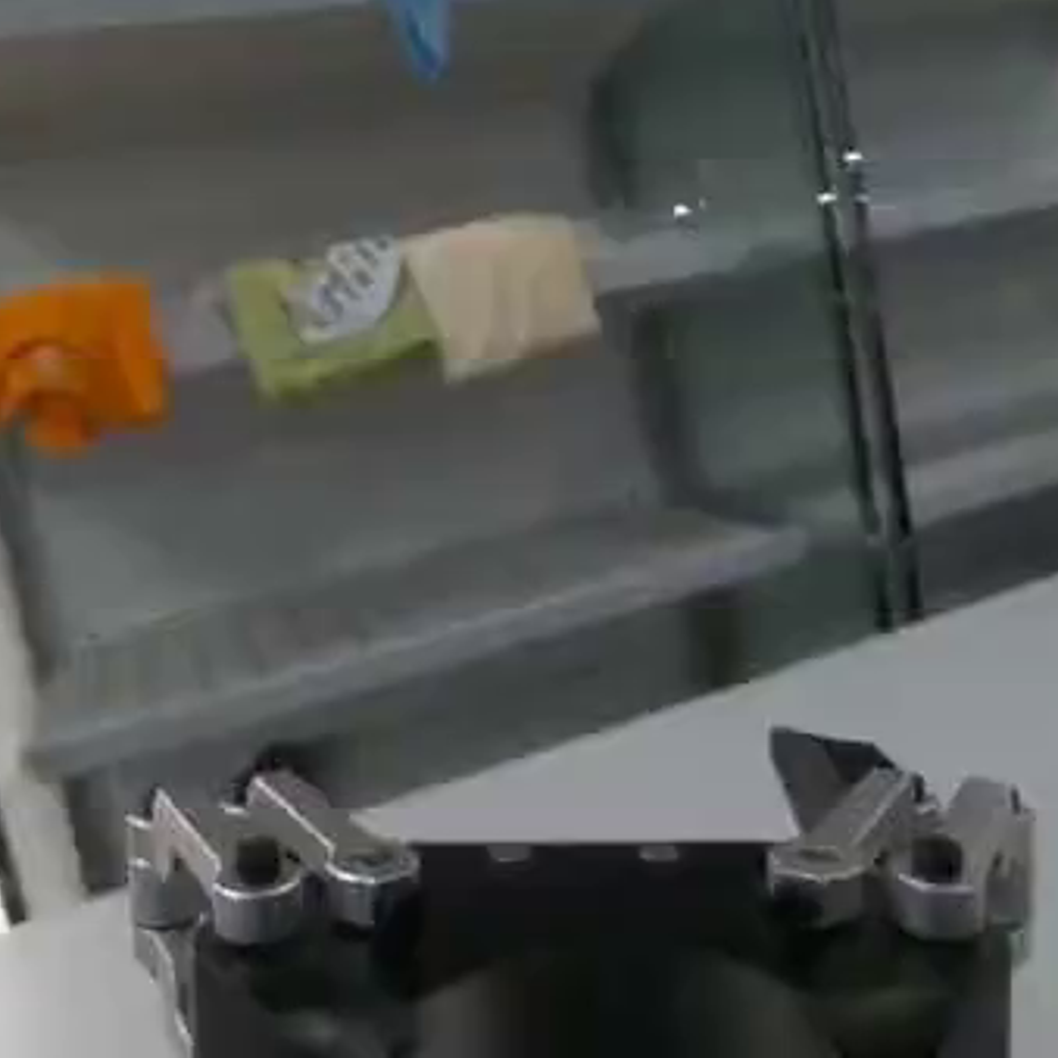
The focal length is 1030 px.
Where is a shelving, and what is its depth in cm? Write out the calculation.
Location: (226, 672)
Edge pixels: (37, 730), (784, 527)
Span in the image = √((784 - 37)² + (730 - 527)²) = 774 px
Actual span ≈ 88.1 cm
Distance from the camera = focal length × actual span / span in the image = 1030 × 88.1 / 774 = 117.2 cm
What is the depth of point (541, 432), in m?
1.530
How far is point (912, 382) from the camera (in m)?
1.699
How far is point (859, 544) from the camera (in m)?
1.192
